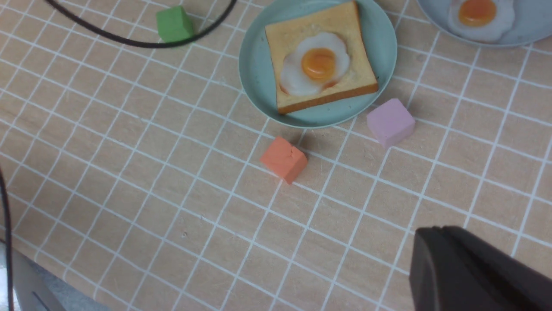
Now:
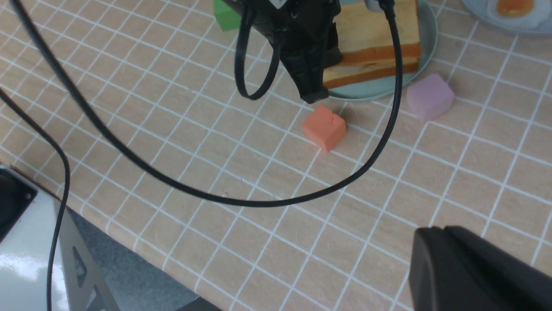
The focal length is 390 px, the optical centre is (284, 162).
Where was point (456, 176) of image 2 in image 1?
[421, 207]
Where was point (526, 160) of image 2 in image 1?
[491, 186]
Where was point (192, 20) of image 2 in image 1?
[137, 37]
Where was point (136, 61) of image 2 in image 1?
[80, 87]
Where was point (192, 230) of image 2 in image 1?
[152, 276]
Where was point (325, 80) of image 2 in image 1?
[282, 106]
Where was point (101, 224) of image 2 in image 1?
[58, 272]
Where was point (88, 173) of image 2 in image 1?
[39, 217]
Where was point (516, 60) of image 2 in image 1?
[479, 75]
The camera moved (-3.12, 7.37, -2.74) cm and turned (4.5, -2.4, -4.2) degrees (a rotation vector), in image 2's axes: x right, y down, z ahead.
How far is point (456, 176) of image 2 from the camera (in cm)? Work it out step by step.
In image 1: (421, 207)
Lens distortion: small
With the camera's turn undone = (421, 207) rotated by (-4.5, 2.4, 4.2) degrees = (437, 250)
Shift in y = 250 - 176 = 74 px
Pixels from centre = 250 - 162 = 88 px
Depth = (focal length * move down - pixels from centre * move ahead) / shift = (390 * 7.37 - 88 * (-2.74)) / 74 = (2874.3 - (-241.12)) / 74 = 3115.42 / 74 = 42.1 cm
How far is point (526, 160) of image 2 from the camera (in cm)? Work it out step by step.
In image 1: (491, 186)
Lens distortion: small
With the camera's turn undone = (491, 186) rotated by (-4.5, 2.4, 4.2) degrees = (511, 234)
Shift in y = 234 - 160 = 74 px
Pixels from centre = 234 - 162 = 72 px
Depth = (focal length * move down - pixels from centre * move ahead) / shift = (390 * 7.37 - 72 * (-2.74)) / 74 = (2874.3 - (-197.28)) / 74 = 3071.58 / 74 = 41.5 cm
